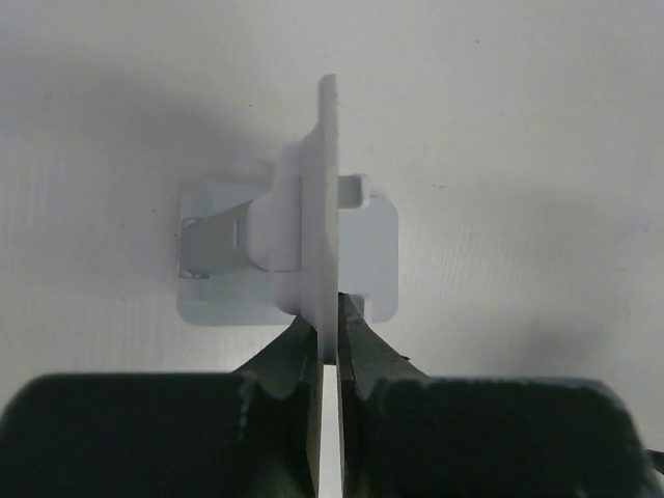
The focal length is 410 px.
depth from camera for the point at (x=586, y=303)
[A] 14.1 centimeters
[B] 41.3 centimeters
[C] 28.9 centimeters
[D] 20.2 centimeters
Answer:
C
How far off is the point at (x=211, y=201) from whoever took this picture?
[A] 11.0 centimeters
[B] 19.0 centimeters
[C] 3.7 centimeters
[D] 6.4 centimeters
Answer:
B
Depth of the point at (x=104, y=254) from the viewer?
[A] 2.8 centimeters
[B] 5.2 centimeters
[C] 17.7 centimeters
[D] 9.6 centimeters
Answer:
C
What distance separates the point at (x=72, y=350) from the camera?
[A] 33.8 centimeters
[B] 17.8 centimeters
[C] 9.4 centimeters
Answer:
B
What depth does the camera see the point at (x=496, y=186) at?
[A] 85.9 centimeters
[B] 46.0 centimeters
[C] 13.2 centimeters
[D] 24.6 centimeters
Answer:
D
How far does the camera sit from the point at (x=641, y=141)?
[A] 44.1 centimeters
[B] 28.5 centimeters
Answer:
B
I'm wondering how far the point at (x=211, y=201) is from the point at (x=2, y=298).
[A] 9.3 centimeters
[B] 36.1 centimeters
[C] 18.4 centimeters
Answer:
A
